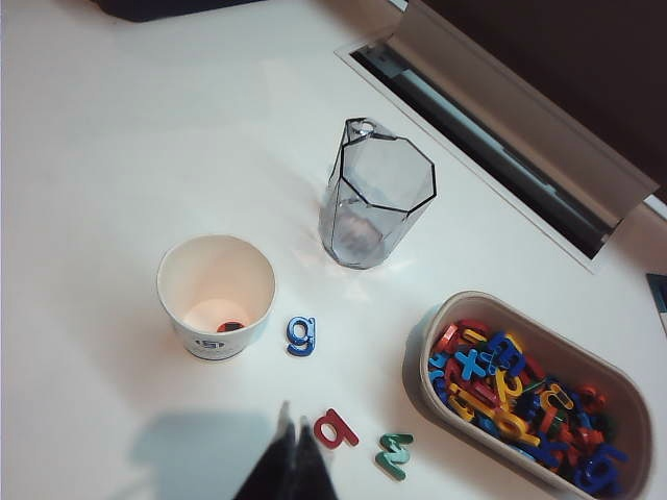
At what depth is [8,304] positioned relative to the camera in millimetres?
345

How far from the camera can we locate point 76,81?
1.531ft

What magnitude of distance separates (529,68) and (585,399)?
388 millimetres

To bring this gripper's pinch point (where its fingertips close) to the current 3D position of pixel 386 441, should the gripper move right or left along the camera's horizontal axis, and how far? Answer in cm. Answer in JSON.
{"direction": "right", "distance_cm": 4.3}

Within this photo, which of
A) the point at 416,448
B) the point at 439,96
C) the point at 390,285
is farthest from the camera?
the point at 439,96

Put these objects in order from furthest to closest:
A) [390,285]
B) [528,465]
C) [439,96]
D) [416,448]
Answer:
[439,96] > [390,285] > [416,448] > [528,465]

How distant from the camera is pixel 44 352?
0.34 m

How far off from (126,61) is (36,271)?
25.0cm

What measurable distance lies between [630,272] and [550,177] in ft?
0.45

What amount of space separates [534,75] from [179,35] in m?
0.42

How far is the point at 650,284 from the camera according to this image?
1.661 feet

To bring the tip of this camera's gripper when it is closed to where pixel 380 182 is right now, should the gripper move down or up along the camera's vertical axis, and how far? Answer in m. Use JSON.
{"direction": "up", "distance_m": 0.095}

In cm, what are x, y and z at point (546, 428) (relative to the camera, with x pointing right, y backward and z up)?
(15.7, -36.1, -13.7)

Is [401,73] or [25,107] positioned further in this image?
[401,73]

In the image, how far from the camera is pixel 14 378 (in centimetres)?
32.2

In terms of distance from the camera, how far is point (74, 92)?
18.08 inches

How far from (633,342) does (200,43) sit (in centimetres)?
55.2

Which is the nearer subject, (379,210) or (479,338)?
(379,210)

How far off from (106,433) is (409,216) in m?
0.26

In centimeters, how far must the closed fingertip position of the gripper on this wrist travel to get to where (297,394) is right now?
27.6

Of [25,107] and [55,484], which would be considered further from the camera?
[25,107]

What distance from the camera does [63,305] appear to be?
354 millimetres

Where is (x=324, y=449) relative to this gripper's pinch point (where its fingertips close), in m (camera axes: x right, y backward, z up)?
(-0.002, -0.249, -0.109)

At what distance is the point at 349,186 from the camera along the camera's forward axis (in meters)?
0.34

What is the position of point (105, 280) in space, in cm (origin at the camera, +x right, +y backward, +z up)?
(-18.2, -37.1, -2.5)

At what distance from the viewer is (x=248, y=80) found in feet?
1.72

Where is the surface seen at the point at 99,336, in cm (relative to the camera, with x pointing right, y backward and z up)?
(-17.6, -34.9, -6.5)
